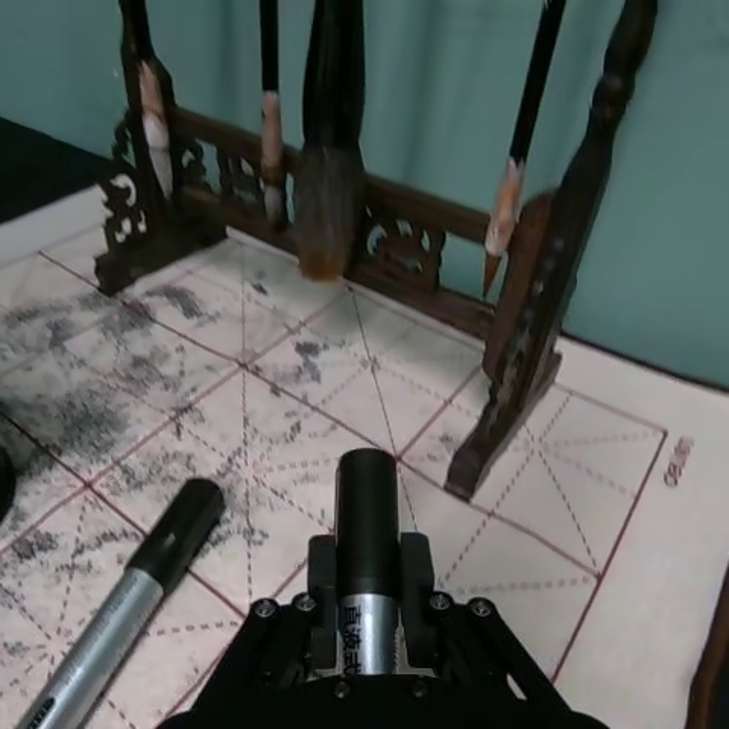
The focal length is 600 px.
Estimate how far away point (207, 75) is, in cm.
42.0
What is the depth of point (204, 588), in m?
0.231
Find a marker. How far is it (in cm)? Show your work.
Position in the image: (166, 553)
Endpoints: (106, 599), (145, 625)
Size in pixels = sqrt((145 - 106)**2 + (625 - 599)**2) = 47 px
Physical size ~ 1.7 cm
Depth = focal length * physical size / size in pixels = 600 * 1.7 / 47 = 21.7 cm
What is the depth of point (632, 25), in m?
0.178
